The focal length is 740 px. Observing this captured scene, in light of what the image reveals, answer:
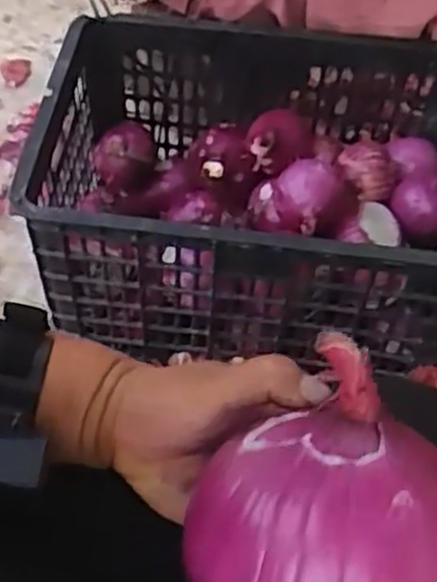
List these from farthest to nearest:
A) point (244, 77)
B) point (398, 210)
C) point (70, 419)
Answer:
point (244, 77) > point (398, 210) > point (70, 419)

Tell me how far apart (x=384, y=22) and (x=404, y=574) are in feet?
2.555

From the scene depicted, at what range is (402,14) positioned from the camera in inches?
35.10

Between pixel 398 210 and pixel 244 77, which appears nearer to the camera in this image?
pixel 398 210

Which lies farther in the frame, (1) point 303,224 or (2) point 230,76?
(2) point 230,76

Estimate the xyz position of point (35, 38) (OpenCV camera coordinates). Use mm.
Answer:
(-324, -442, 1352)

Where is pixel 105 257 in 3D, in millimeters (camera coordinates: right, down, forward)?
(-118, -34, 773)

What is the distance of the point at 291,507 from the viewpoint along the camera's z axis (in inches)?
10.23

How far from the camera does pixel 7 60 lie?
1.316 m

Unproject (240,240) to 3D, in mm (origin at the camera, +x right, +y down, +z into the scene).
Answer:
(20, -45, 698)

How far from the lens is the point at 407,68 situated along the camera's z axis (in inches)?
35.11

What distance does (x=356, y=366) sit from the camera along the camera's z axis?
29.1 cm

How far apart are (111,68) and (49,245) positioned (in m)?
0.335

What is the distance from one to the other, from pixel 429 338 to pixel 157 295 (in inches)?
11.62

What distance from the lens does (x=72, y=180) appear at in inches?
36.97

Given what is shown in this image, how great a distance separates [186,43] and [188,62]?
1.14 inches

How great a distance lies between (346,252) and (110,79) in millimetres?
468

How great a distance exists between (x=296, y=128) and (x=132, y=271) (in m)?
0.271

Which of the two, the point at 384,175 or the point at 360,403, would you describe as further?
the point at 384,175

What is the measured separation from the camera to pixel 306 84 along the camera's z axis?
95.1 cm

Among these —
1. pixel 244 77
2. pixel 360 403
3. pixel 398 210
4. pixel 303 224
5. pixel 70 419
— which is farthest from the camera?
pixel 244 77

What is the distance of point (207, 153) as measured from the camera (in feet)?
3.154

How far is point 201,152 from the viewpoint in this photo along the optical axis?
96.9 centimetres
